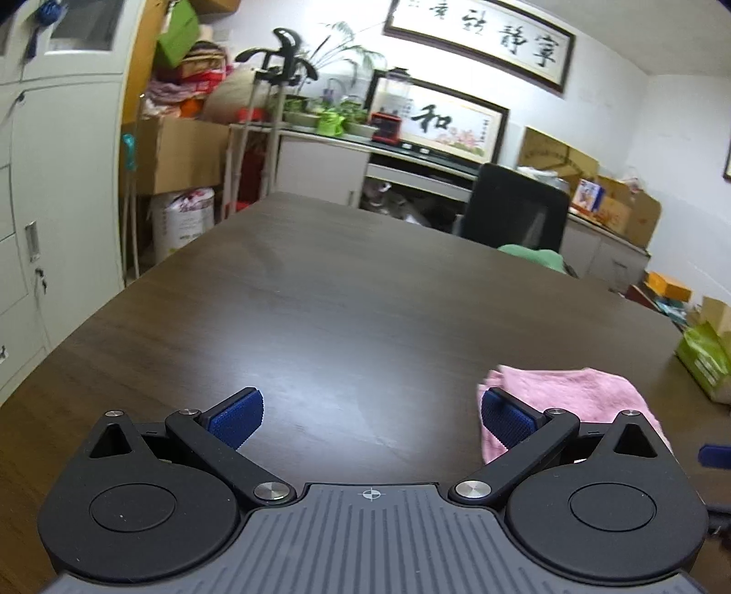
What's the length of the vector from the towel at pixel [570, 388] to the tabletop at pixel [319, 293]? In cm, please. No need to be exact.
Looks like 24 centimeters.
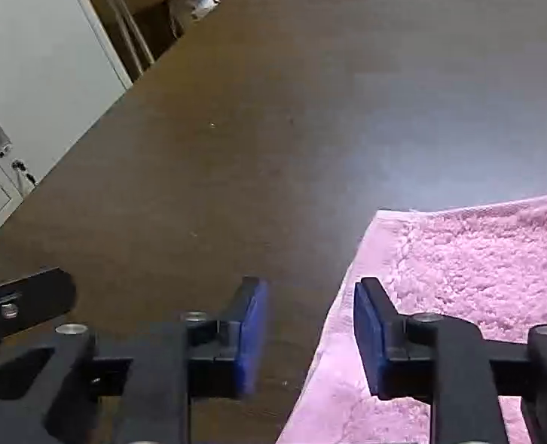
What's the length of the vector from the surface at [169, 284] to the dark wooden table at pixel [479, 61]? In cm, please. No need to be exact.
Looks like 22 centimeters.
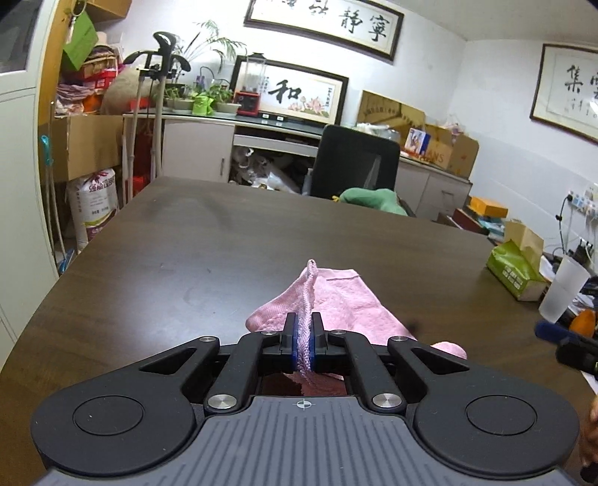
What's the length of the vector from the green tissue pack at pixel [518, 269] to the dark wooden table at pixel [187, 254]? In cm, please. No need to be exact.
Looks like 62 centimeters.
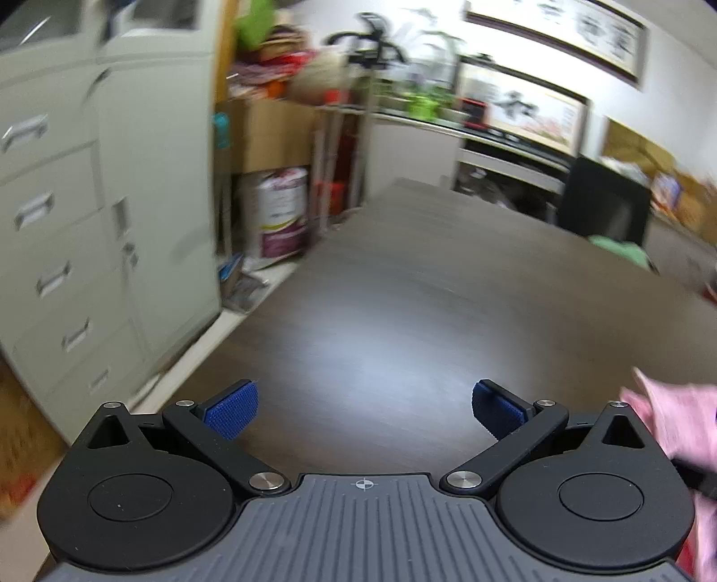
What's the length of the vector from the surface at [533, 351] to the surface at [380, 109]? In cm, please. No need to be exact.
Looks like 154 centimeters.
